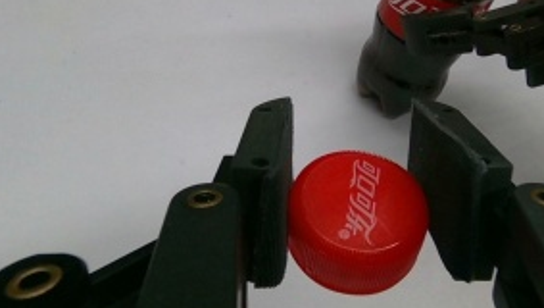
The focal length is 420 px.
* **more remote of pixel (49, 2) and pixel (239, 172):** Pixel (49, 2)
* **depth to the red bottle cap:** 3.4 inches
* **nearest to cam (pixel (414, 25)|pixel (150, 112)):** Pixel (414, 25)
